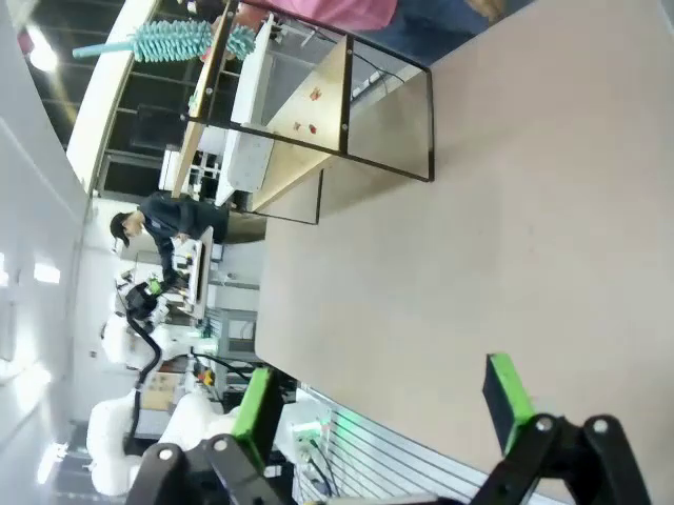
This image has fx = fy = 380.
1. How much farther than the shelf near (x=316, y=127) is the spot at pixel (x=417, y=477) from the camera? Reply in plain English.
Roughly 0.119 meters.
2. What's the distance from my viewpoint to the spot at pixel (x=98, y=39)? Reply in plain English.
Somewhere near 3.901 meters.
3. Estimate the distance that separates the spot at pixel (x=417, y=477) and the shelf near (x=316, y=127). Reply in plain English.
~0.677 meters
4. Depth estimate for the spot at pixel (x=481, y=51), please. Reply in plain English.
It's roughly 0.472 meters from the lens.
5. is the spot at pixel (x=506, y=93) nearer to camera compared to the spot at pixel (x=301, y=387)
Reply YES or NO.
YES.
